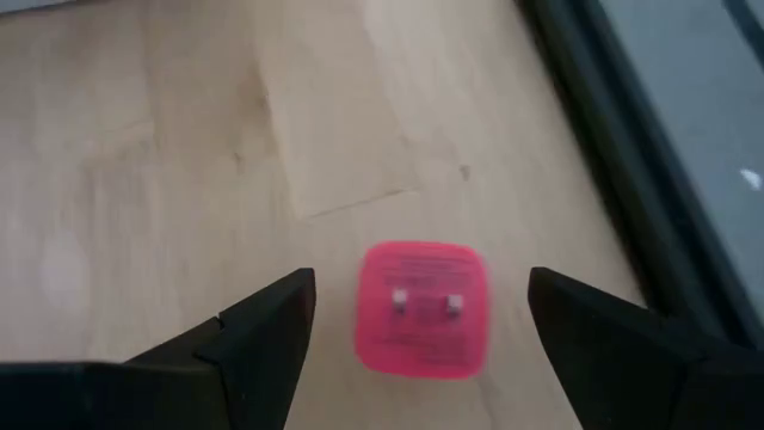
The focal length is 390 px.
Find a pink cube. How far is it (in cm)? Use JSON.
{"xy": [423, 307], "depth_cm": 9.8}
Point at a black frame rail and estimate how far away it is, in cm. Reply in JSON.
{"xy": [621, 155], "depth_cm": 13.2}
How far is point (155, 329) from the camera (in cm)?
13.4
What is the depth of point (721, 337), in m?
0.115
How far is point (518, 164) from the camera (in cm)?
14.7
